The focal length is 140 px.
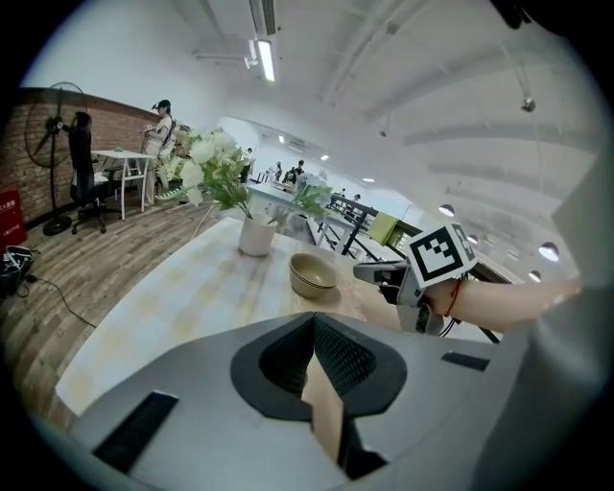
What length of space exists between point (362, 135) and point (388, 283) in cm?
442.2

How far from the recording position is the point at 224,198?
0.890ft

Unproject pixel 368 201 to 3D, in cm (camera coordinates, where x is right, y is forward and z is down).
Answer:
(200.3, 460.6, -142.8)

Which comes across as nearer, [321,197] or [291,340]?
[291,340]

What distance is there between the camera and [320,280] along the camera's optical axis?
34.4 cm

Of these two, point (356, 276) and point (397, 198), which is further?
point (397, 198)

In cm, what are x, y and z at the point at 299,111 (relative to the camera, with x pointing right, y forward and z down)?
(-25.7, 297.8, -343.6)

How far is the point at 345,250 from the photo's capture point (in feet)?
5.93

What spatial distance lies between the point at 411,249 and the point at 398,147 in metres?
4.71

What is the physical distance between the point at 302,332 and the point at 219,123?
15.943ft

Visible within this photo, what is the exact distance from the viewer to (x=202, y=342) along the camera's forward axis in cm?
5.7

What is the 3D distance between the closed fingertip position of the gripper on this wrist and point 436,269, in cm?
14.2

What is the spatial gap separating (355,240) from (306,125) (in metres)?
3.46

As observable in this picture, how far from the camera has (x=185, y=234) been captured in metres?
1.42

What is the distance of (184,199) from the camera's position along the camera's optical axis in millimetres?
2114

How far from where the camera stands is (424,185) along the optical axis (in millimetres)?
3690

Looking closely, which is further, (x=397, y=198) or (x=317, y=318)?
(x=397, y=198)

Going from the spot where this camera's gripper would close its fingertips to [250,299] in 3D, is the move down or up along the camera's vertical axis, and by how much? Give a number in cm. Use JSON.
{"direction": "down", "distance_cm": 4.3}

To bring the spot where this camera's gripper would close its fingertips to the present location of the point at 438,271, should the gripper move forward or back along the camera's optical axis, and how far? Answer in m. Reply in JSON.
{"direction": "forward", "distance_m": 0.021}

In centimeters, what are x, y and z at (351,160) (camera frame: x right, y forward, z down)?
(115.6, 359.9, -230.6)

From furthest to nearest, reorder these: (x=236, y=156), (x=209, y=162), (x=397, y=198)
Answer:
1. (x=397, y=198)
2. (x=236, y=156)
3. (x=209, y=162)

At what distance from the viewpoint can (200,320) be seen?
156 millimetres

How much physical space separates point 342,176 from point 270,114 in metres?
2.89

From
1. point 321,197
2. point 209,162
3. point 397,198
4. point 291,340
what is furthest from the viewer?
point 397,198

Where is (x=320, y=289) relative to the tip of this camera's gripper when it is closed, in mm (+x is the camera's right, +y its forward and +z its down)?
(13, 154, 32)

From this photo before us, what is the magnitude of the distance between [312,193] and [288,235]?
224.6cm

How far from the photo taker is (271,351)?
63 mm
